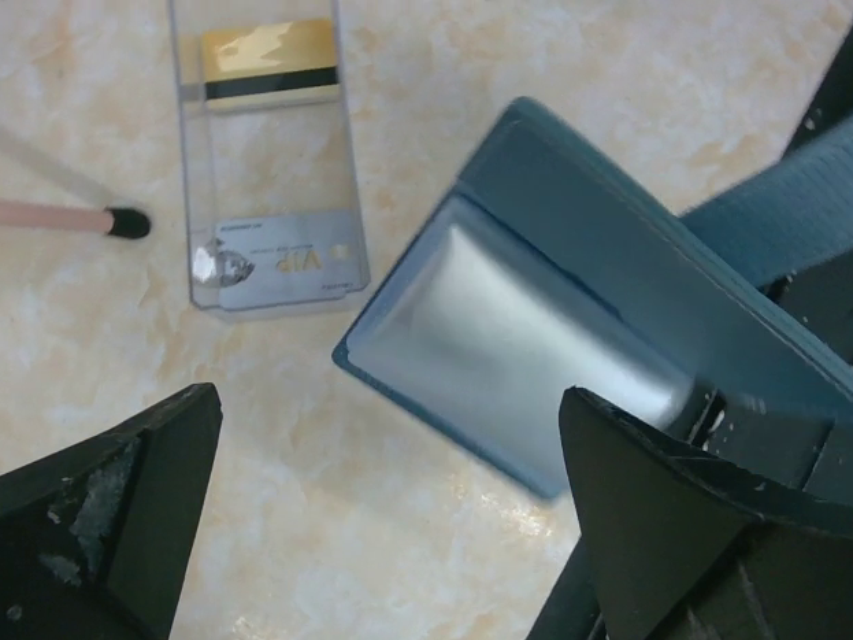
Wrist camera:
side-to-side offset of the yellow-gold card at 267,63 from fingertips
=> 3.0 inches to the left
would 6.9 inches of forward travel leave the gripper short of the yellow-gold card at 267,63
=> yes
